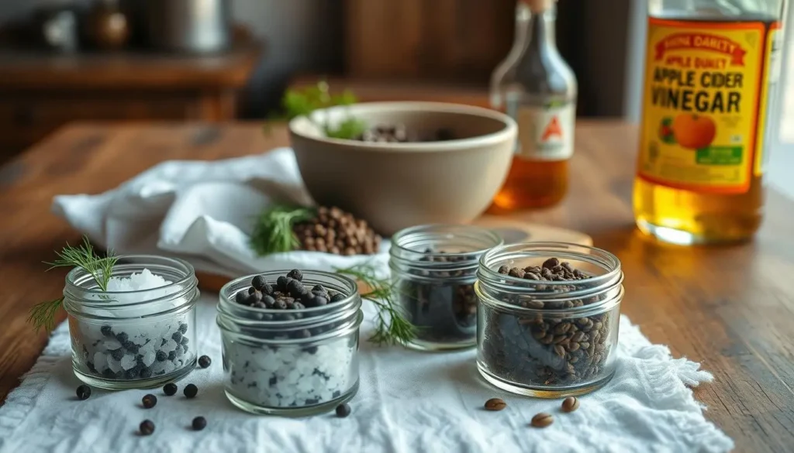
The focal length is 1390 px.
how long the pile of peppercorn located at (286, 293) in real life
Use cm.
around 5.9 centimetres
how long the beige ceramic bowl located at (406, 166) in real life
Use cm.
around 14.6 centimetres
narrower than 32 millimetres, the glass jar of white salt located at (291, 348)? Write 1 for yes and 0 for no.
0
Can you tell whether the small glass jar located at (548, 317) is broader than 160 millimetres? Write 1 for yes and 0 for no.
0
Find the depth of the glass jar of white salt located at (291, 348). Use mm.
around 728 millimetres
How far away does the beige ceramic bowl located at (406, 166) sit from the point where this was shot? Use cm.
around 94.1 centimetres
